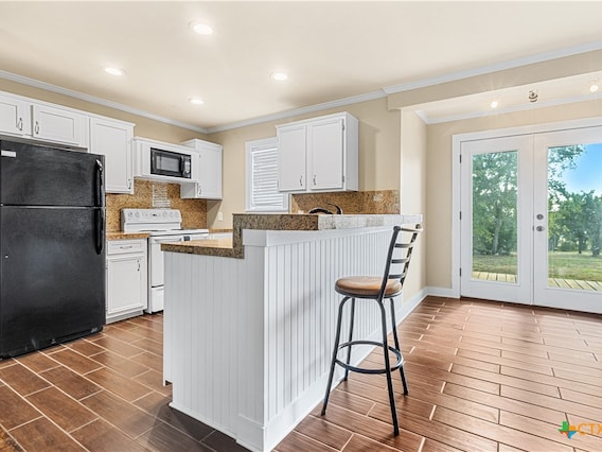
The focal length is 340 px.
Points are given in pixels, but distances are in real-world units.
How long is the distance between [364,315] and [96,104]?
3.84m

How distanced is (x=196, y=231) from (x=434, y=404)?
341 cm

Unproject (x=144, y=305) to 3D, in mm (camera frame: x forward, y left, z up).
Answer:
(3920, 1776, -900)

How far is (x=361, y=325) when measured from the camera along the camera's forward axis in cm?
271

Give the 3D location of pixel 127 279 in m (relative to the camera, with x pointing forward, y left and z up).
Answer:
(3.74, 1.88, -0.58)

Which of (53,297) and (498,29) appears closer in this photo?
(498,29)

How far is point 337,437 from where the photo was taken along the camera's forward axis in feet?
5.64

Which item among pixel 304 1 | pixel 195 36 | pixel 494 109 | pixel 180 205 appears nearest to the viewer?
pixel 304 1

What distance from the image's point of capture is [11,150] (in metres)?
2.71

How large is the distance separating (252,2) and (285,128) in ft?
6.37

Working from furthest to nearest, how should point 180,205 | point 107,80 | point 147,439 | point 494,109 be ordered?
point 180,205
point 494,109
point 107,80
point 147,439

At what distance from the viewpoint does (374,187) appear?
12.7ft

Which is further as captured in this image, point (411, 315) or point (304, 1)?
point (411, 315)

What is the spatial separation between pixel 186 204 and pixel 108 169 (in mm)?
1405

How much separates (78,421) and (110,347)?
1.15 metres

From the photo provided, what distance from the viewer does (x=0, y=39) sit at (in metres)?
2.71

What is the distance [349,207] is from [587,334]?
8.61ft

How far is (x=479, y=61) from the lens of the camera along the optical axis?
2.99 metres

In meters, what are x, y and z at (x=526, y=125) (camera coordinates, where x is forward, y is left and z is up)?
(4.12, -2.77, 1.23)

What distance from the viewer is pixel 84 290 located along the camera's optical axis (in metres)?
3.17

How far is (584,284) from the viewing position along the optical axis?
12.6ft

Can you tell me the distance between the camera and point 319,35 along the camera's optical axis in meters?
2.59

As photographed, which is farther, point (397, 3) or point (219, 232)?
point (219, 232)
